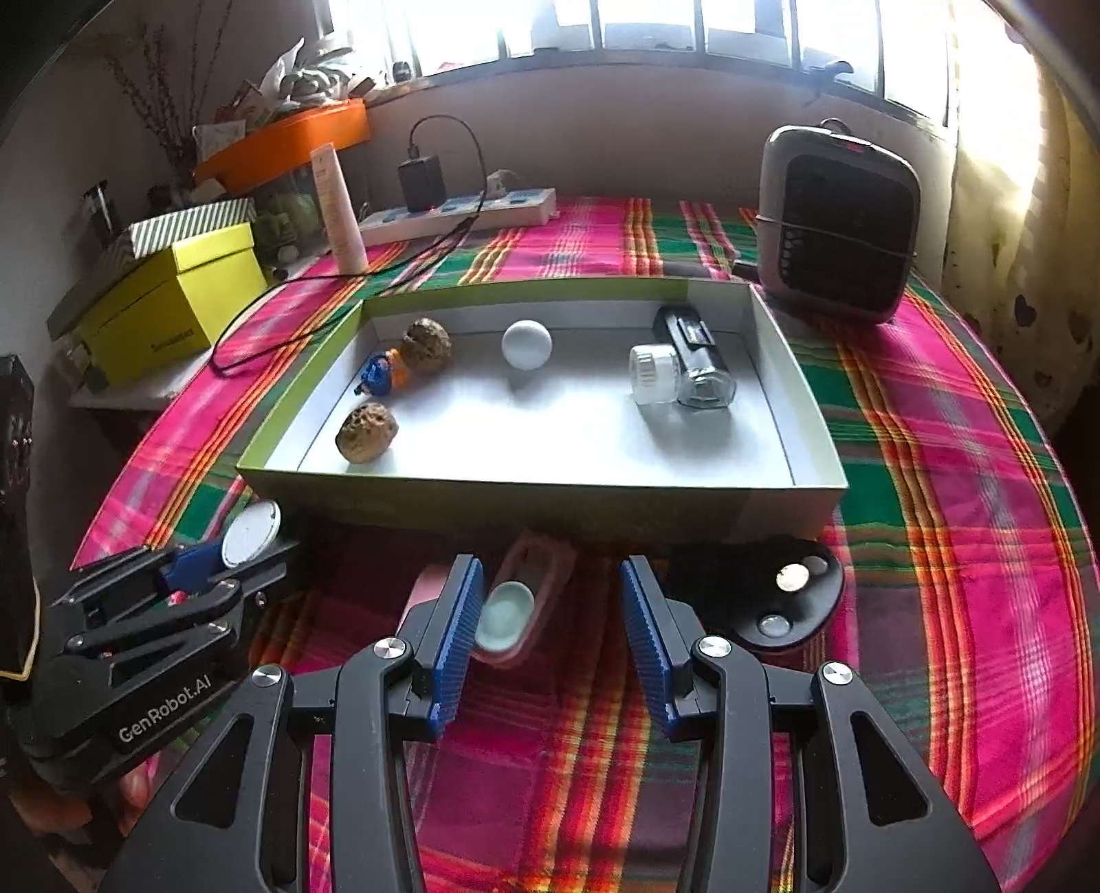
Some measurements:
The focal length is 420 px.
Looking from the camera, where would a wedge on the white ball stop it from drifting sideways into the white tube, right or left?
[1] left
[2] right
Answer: [1] left
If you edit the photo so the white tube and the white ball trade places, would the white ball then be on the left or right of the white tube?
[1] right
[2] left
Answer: [2] left
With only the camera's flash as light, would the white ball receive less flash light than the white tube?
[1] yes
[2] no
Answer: [2] no
